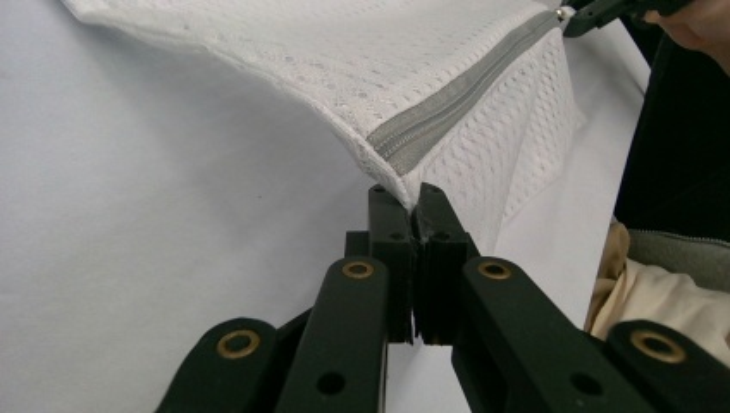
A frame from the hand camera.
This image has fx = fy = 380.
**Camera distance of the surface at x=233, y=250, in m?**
I'd say 0.128m.

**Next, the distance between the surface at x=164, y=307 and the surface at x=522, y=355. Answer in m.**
About 0.104m, straight-line.

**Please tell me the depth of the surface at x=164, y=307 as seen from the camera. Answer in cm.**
I'd estimate 11.3cm.

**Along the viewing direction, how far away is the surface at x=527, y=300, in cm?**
6.4cm.

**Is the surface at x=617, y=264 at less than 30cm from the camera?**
no

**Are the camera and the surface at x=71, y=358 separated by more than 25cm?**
no

